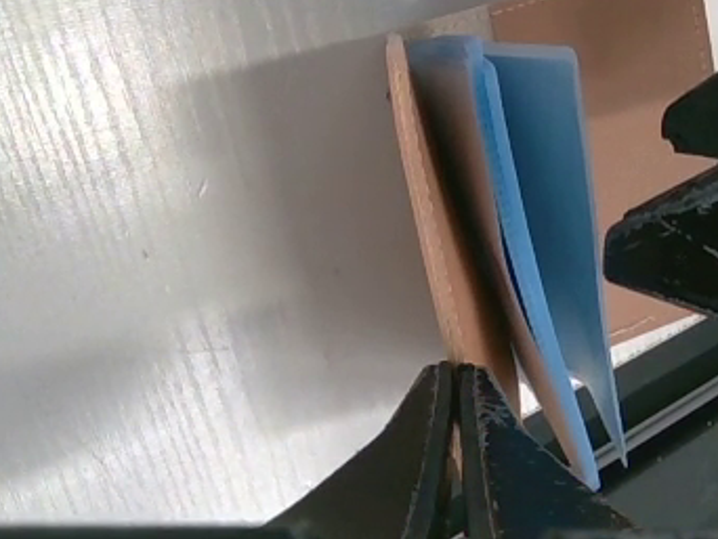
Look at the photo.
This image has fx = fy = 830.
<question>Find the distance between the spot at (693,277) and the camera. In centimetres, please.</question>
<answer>about 14.0 cm</answer>
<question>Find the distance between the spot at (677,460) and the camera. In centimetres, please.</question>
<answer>about 27.1 cm</answer>
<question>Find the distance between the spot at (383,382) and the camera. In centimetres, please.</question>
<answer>about 21.7 cm</answer>
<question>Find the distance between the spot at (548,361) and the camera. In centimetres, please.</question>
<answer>about 15.5 cm</answer>
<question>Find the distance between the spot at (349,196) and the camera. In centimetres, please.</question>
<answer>about 20.3 cm</answer>
